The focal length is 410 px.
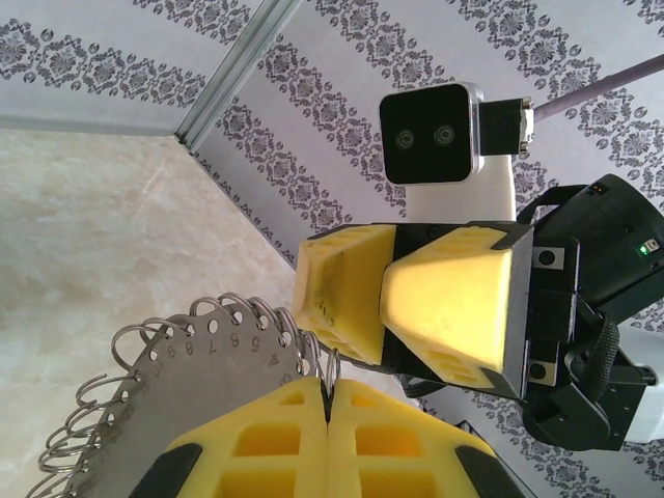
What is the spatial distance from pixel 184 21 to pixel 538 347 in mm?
618

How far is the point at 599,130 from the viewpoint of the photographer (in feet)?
1.84

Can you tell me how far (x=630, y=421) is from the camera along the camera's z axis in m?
0.24

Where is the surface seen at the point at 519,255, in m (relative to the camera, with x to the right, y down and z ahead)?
(0.058, 0.001, 0.121)

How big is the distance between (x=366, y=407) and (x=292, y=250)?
69.4cm

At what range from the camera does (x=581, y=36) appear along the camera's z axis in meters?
0.55

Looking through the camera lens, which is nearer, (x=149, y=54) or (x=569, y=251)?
(x=569, y=251)

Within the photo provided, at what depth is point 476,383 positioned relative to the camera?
12.6cm

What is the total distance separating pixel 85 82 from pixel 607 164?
0.72 meters

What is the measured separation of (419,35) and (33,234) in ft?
1.87

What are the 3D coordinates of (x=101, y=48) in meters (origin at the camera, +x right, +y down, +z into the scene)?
(-0.281, -0.256, 0.507)

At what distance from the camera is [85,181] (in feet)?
1.56

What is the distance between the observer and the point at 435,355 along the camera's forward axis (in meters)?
0.12

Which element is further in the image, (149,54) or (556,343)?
(149,54)

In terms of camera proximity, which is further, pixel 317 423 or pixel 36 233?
pixel 36 233

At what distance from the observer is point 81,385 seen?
1.041ft

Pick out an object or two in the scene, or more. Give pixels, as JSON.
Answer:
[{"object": "numbered keyring", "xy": [197, 385]}]

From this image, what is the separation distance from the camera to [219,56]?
2.252 ft
